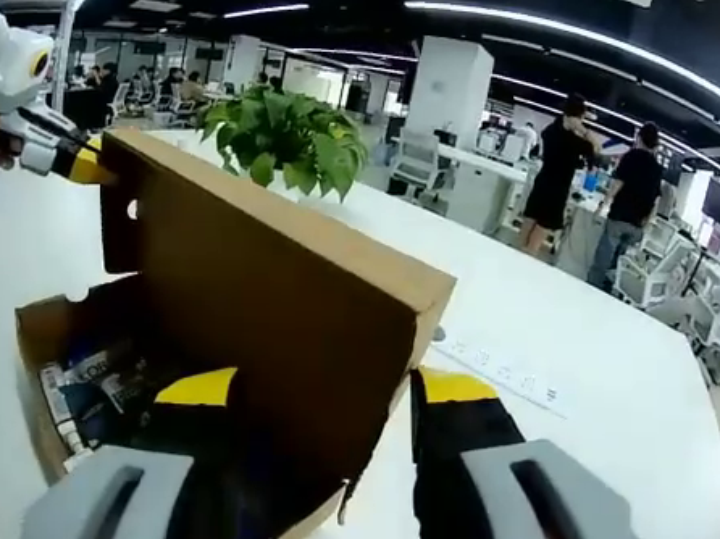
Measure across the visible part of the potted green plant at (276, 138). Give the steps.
Real size ≈ 37.5 cm
Edges: (204, 125), (365, 156)
Size in pixels = sqrt((365 - 204)^2 + (156 - 125)^2) = 164 px
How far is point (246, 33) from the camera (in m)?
5.766
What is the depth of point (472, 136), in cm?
525.6
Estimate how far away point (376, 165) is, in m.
4.665
